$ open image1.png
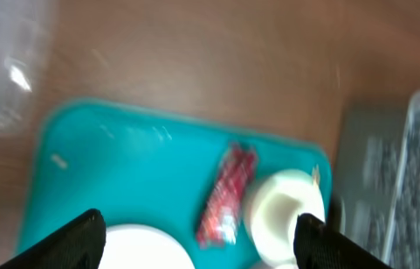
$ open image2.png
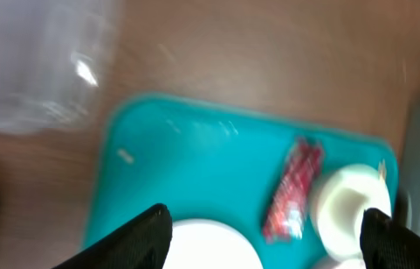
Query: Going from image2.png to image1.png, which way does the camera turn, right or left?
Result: right
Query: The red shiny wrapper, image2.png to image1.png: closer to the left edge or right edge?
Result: left edge
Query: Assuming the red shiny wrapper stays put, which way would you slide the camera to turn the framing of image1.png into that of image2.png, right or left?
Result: left
